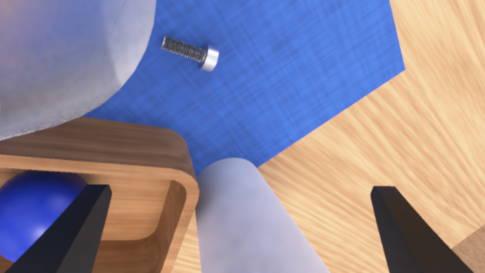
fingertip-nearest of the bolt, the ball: bolt
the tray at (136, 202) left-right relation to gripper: left
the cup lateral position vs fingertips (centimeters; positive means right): 0.3
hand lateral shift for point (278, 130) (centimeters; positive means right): 2.8
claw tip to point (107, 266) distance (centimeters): 18.1
